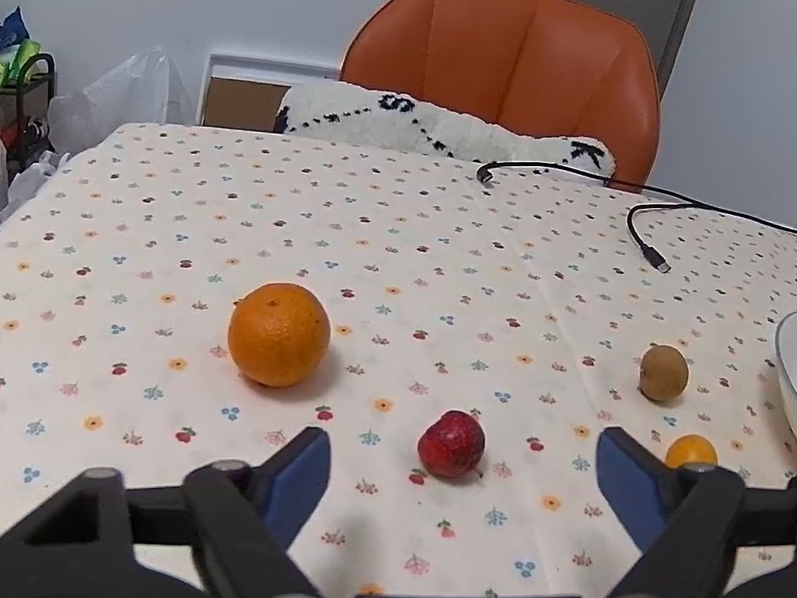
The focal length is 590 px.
> Were the brown-green fruit at pixel (x=663, y=373) exchanged with an item placed at the very middle of the picture, in which direction, left or right, would the item be carried?
right
> If the red fruit at pixel (x=451, y=444) rolls and bumps the brown-green fruit at pixel (x=663, y=373), does the brown-green fruit at pixel (x=663, y=373) get pushed left or right as the camera sees it?
right
